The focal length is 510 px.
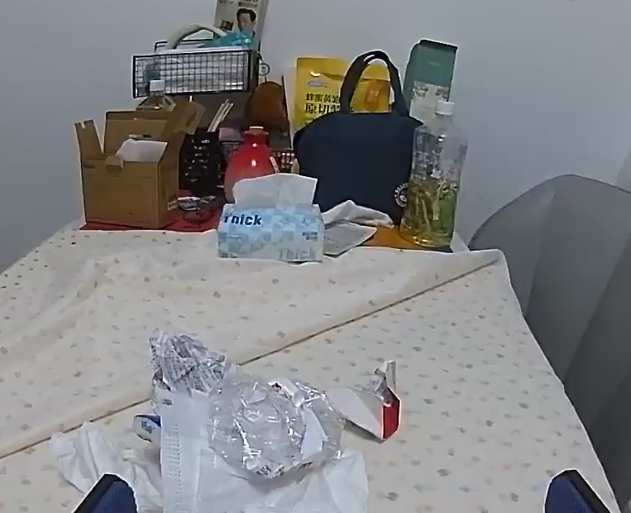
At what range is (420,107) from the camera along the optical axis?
3.507ft

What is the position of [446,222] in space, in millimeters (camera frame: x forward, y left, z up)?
(791, -207, 58)

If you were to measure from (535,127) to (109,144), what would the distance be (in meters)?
0.94

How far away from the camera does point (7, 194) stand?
4.001 feet

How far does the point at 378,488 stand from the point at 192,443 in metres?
0.13

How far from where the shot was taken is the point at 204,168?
1014mm

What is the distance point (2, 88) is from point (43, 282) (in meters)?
0.89

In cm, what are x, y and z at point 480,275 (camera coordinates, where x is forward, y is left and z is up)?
(70.1, -23.5, -2.3)

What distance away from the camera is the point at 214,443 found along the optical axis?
0.905ft

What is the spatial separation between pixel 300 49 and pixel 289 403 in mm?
975

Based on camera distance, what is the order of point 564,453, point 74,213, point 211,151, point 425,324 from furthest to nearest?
1. point 74,213
2. point 211,151
3. point 425,324
4. point 564,453

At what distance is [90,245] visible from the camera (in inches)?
27.52

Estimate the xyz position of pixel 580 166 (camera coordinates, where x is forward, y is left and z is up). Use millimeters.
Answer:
(1160, -667, 250)

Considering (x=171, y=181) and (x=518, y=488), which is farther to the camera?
(x=171, y=181)

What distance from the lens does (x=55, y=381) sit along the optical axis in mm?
394

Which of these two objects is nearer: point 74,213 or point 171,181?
point 171,181

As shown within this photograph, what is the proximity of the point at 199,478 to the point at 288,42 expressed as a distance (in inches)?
40.90

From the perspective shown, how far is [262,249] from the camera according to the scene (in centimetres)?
64.9

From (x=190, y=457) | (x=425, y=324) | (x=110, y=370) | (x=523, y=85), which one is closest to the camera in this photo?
(x=190, y=457)

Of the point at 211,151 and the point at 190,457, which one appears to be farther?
the point at 211,151

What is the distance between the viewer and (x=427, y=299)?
612 millimetres

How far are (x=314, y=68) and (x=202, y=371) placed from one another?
0.76 m

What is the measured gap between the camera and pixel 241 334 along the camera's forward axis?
0.48 metres
